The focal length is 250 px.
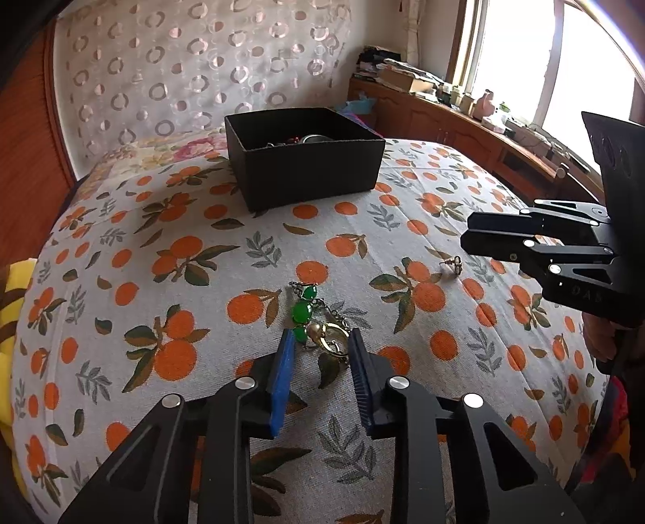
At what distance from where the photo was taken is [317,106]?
1.778 metres

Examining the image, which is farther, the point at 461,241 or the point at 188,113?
the point at 188,113

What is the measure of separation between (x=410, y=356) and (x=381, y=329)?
0.92 inches

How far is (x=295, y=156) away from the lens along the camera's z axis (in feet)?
0.571

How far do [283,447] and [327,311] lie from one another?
0.081m

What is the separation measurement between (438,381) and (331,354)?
65 millimetres

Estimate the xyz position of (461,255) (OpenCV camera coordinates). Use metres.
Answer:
(0.121, -0.017, 0.191)

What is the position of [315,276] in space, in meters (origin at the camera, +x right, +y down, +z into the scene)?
(-0.004, 0.001, 0.162)

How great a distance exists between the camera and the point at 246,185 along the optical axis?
18.4 centimetres

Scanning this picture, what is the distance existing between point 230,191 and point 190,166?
94mm

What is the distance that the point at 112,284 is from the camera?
137mm

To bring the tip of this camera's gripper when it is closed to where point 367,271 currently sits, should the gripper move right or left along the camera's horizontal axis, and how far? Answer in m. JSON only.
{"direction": "right", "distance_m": 0.031}

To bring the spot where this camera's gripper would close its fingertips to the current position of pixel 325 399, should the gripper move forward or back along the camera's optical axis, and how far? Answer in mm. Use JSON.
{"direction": "back", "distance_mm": 18}

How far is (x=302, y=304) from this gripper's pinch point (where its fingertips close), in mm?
24

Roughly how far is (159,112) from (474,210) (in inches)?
81.86

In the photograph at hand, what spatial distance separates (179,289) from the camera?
14.4 cm

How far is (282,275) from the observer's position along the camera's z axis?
16.0 centimetres

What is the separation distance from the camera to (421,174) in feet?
0.937

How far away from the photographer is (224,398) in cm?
6.6

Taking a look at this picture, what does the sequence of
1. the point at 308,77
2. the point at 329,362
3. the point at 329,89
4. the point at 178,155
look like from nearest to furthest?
the point at 329,362 → the point at 178,155 → the point at 308,77 → the point at 329,89

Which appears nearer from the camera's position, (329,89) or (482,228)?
(482,228)

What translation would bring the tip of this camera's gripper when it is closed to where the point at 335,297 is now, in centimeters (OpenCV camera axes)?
(0.8, -2.1, 2.2)

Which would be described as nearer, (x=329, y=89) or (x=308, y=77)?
(x=308, y=77)

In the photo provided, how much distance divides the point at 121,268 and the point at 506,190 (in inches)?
20.43

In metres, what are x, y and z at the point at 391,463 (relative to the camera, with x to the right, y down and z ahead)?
(0.034, 0.092, 0.092)

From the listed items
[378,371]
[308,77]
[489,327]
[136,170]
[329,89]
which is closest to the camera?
[378,371]

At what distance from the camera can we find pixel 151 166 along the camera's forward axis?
780 millimetres
